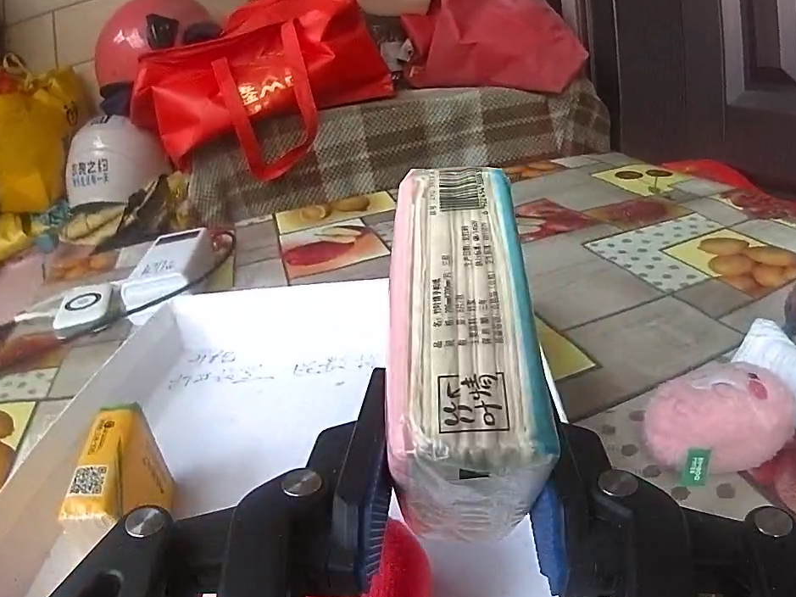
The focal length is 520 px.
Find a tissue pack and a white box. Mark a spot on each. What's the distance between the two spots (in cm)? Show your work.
Tissue pack: at (462, 336), depth ≈ 8.6 cm
White box: at (258, 387), depth ≈ 30.1 cm
Difference across the image ≈ 13.8 cm
Depth difference = 30.1 − 8.6 = 21.5 cm
Total distance = √(difference across the image² + depth difference²) = √(13.8² + 21.5²) = 25.5 cm
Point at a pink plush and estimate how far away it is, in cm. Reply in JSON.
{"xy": [725, 421], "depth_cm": 18.9}
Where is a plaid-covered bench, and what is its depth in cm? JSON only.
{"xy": [428, 141], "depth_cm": 83.8}
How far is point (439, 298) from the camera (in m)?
0.09
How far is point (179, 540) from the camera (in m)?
0.07
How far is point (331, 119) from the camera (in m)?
0.78
